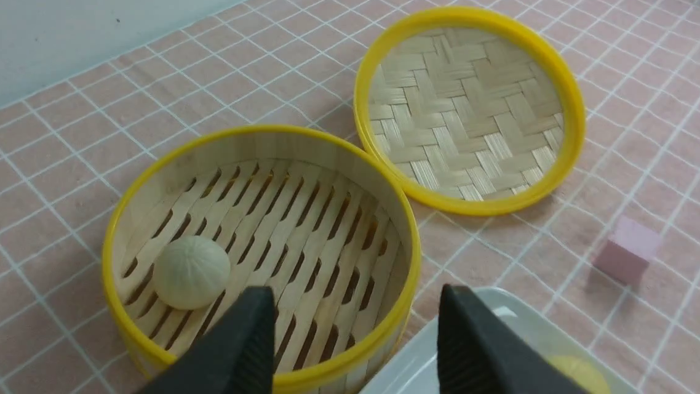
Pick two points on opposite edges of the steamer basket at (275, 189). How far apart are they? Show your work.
Real span: about 21.0 cm
Edge pixels: (106, 237), (417, 276)
Span in pixels = sqrt((417 - 106)^2 + (276 - 237)^2) = 313 px
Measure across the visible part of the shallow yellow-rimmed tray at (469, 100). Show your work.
Real span: about 22.3 cm
Edge pixels: (391, 26), (548, 193)
Span in pixels = sqrt((548 - 391)^2 + (193 - 26)^2) = 229 px
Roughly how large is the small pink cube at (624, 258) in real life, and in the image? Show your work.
Real span: about 4.9 cm
Edge pixels: (613, 277), (643, 226)
Span in pixels = sqrt((643 - 613)^2 + (277 - 226)^2) = 59 px
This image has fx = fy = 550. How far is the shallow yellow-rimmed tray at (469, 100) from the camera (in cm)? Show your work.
Distance = focal length * real span / span in pixels = 550 * 22.3 / 229 = 53.6 cm
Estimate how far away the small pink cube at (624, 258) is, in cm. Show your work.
Distance = focal length * real span / span in pixels = 550 * 4.9 / 59 = 45.7 cm
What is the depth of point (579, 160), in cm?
56.5
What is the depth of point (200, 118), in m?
0.558
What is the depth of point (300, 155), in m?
0.474
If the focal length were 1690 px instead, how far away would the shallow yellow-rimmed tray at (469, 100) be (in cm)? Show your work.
Distance = focal length * real span / span in pixels = 1690 * 22.3 / 229 = 164.6 cm
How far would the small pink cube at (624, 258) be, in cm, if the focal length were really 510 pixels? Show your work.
Distance = focal length * real span / span in pixels = 510 * 4.9 / 59 = 42.4 cm
